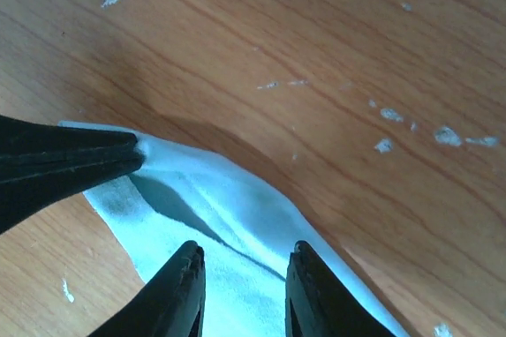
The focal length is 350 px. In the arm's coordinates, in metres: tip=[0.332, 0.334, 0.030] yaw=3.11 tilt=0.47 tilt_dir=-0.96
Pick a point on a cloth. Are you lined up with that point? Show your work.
Cloth: at (189, 194)
Going straight down, the gripper lands at: (260, 232)
Error right in the picture: about -0.025 m
Error up in the picture: about 0.010 m
Picture right, in the arm's axes = (cos(yaw), sin(yaw)) = (cos(3.11), sin(3.11)) = (-1.000, 0.032)
Picture up, in the arm's axes = (-sin(yaw), cos(yaw)) = (-0.032, -1.000)
Move = error right * picture right + error up * picture up = -0.025 * (-1.000, 0.032) + 0.010 * (-0.032, -1.000) = (0.025, -0.011) m
Target = tip + move = (0.332, 0.334) + (0.025, -0.011) = (0.357, 0.323) m
Distance to move = sqrt(0.025^2 + (-0.011)^2) = 0.027 m
Lined up (within 0.02 m)? 0.027 >= 0.02, so no
